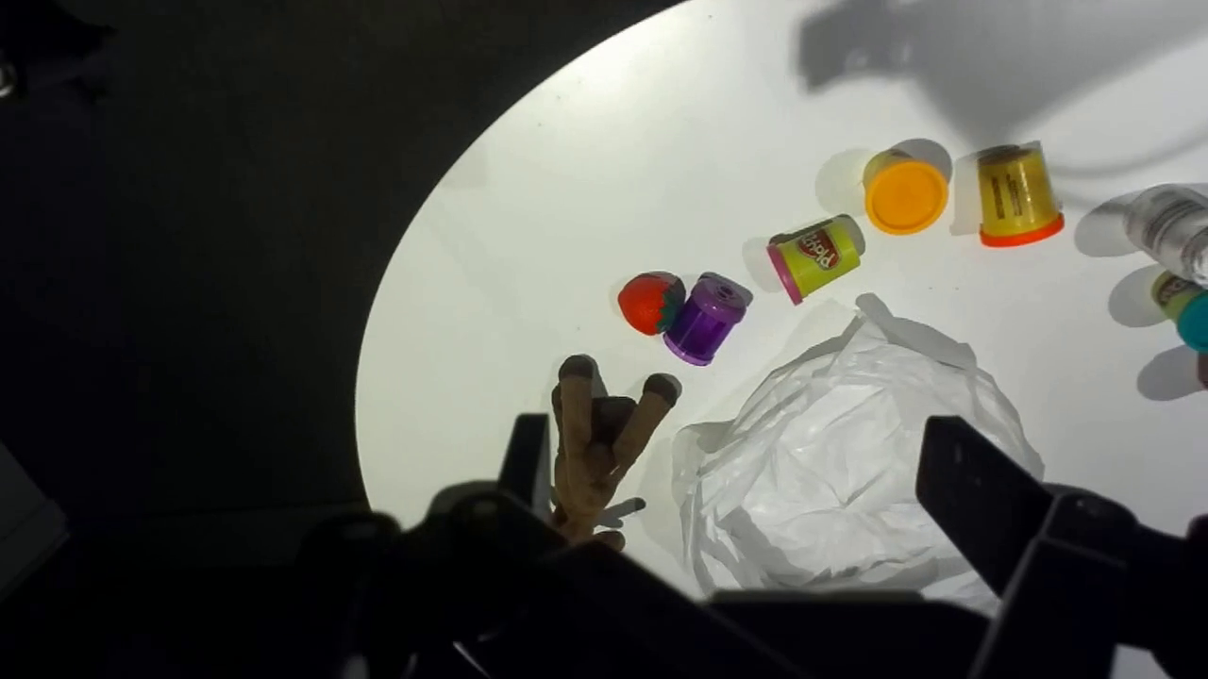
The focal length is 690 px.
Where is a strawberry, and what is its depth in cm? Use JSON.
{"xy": [652, 293], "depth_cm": 54.8}
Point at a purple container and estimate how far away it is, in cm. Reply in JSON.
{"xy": [711, 314], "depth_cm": 53.5}
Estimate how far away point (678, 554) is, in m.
0.730
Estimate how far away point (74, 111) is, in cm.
141.8
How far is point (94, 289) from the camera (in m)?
1.642
